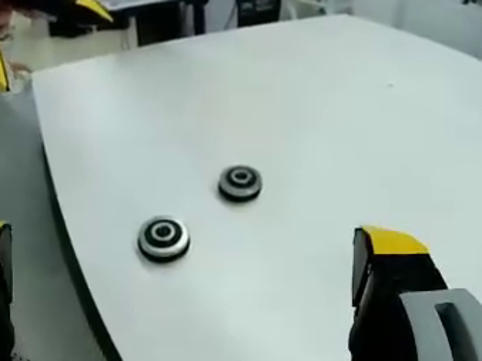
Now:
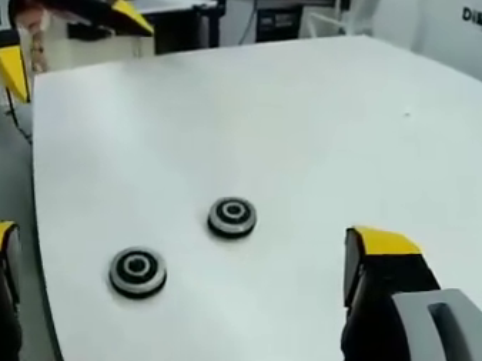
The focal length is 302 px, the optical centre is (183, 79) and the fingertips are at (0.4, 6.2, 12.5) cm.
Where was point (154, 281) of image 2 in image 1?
[179, 244]
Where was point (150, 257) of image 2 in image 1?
[174, 224]
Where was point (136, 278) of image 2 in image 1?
[163, 243]
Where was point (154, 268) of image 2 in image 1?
[179, 233]
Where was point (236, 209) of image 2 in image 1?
[243, 175]
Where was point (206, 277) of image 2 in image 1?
[221, 241]
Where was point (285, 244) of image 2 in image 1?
[290, 205]
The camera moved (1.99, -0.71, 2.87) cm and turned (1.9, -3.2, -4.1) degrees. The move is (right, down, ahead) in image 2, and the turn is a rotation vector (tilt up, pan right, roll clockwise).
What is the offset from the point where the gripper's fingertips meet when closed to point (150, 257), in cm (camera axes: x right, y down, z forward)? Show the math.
Match in image 1: (174, 224)
Lens distortion: significant, but it mostly cancels in the depth
Without the rotation = (174, 224) rotated by (-1.9, 3.2, 4.1) degrees = (180, 236)
Shift in x = 180 - 150 = 30 px
Pixels from centre = 180 - 183 = -3 px
Depth = (focal length * move right - pixels from centre * move ahead) / shift = (302 * 1.99 - (-3) * 2.87) / 30 = (600.98 - (-8.61)) / 30 = 609.59 / 30 = 20.3 cm
Right of the camera ~ -2.5 cm
Down from the camera ~ 13.7 cm
Offset = (right, down, depth) - fingertips = (-2.5, 13.7, 20.3) - (0.4, 6.2, 12.5) = (-2.9, 7.5, 7.8) cm
Is that point where the fingertips would close? no
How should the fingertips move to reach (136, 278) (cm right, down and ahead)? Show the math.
Match in image 1: (163, 243)
Lens distortion: too large to triangulate
Estimated depth ~ 17.9 cm
Right of the camera ~ -3.3 cm
Down from the camera ~ 14.2 cm
Offset = (right, down, depth) - fingertips = (-3.3, 14.2, 17.9) - (0.4, 6.2, 12.5) = (-3.7, 8.0, 5.4) cm
Is that point where the fingertips would close? no
